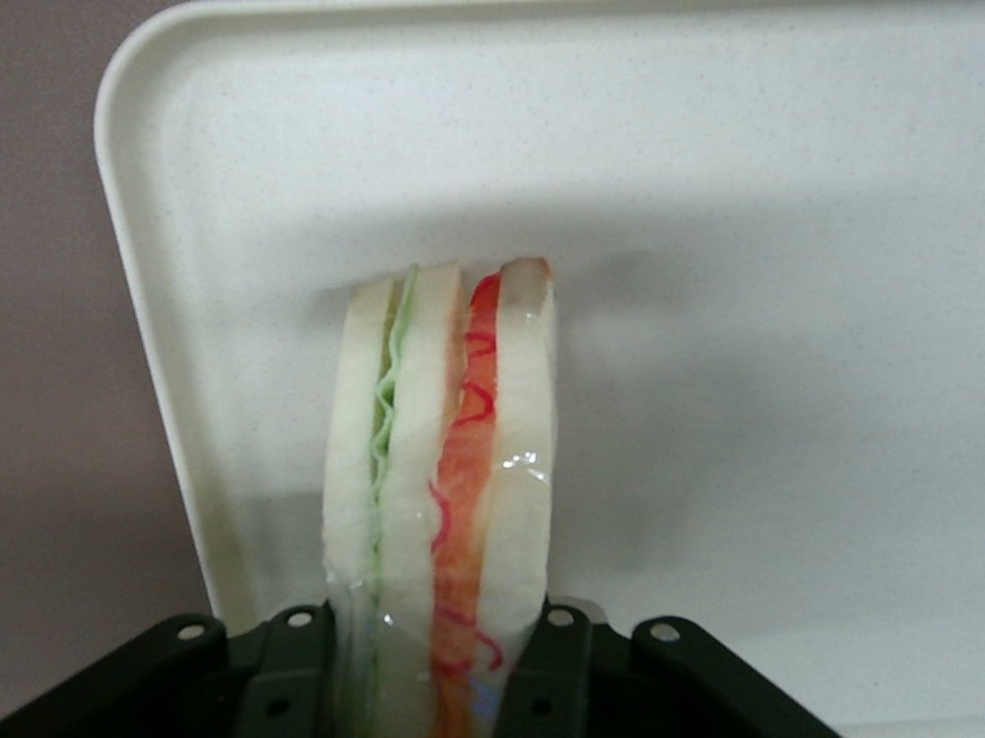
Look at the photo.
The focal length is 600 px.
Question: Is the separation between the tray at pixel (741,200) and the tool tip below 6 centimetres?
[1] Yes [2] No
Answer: 2

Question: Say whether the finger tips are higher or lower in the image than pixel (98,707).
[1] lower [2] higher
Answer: 2

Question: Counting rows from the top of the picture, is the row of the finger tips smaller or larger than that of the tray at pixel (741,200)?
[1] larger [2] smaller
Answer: 1

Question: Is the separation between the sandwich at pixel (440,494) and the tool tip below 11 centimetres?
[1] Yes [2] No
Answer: 1

